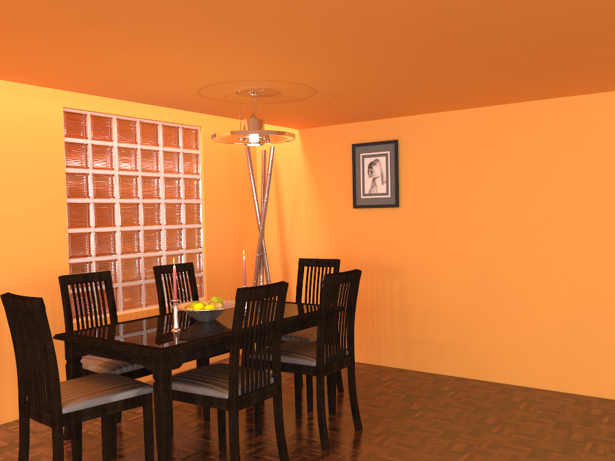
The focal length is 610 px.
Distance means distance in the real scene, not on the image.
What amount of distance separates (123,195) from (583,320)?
113 inches

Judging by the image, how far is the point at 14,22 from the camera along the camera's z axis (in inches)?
78.4

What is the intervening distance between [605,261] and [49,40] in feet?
9.74

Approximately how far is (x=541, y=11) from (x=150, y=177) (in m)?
2.76

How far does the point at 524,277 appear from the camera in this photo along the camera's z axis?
3.65 m

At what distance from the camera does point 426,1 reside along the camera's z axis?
186 centimetres

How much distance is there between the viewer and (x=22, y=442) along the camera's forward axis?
2.35m

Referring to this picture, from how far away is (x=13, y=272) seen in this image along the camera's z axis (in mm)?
3277

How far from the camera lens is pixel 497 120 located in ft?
12.2

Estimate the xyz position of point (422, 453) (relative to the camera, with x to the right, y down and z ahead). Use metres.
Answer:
(0.51, 0.99, 2.69)

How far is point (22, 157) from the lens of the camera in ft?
10.9

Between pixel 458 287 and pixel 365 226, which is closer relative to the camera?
pixel 458 287

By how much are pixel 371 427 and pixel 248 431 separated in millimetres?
613

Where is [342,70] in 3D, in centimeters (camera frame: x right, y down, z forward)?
(16, -72, 273)

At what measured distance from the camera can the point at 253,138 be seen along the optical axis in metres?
3.14

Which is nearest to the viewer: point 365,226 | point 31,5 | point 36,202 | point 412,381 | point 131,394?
point 31,5

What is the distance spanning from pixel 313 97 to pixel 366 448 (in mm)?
1844

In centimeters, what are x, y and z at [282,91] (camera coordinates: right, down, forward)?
(-13, -72, 318)

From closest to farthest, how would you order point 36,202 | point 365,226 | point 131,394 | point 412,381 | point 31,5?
point 31,5 → point 131,394 → point 36,202 → point 412,381 → point 365,226

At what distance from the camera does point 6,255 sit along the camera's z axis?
3247 millimetres

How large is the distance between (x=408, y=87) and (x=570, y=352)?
5.90ft

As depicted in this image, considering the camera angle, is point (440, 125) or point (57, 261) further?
point (440, 125)

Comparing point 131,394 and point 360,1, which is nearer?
point 360,1
